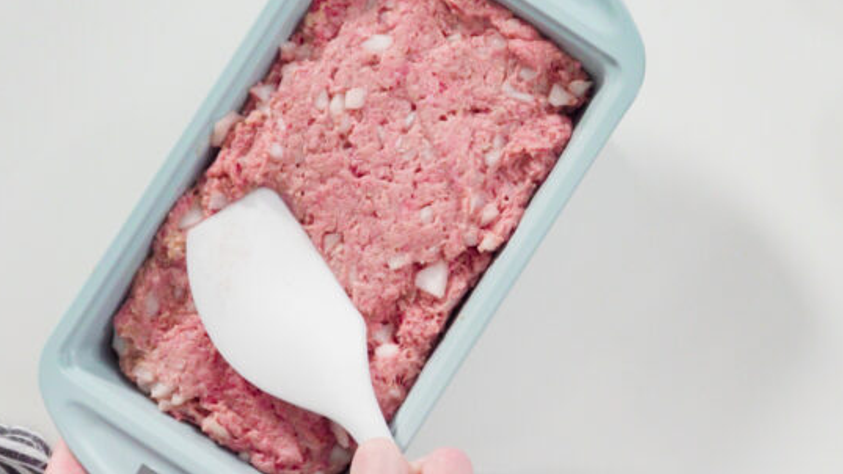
For this image, determine the depth of the raw ground meat mixture. I need it in centimetres. Answer in JSON. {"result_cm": 51.0}
Guess the length of the raw ground meat mixture. I need it in centimetres. Answer in JSON. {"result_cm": 19.6}
For the white silicone spatula, is its width over 2.4 cm? Answer in JSON. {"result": true}
need width of the raw ground meat mixture
I need it in centimetres. Answer in JSON. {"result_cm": 11.0}
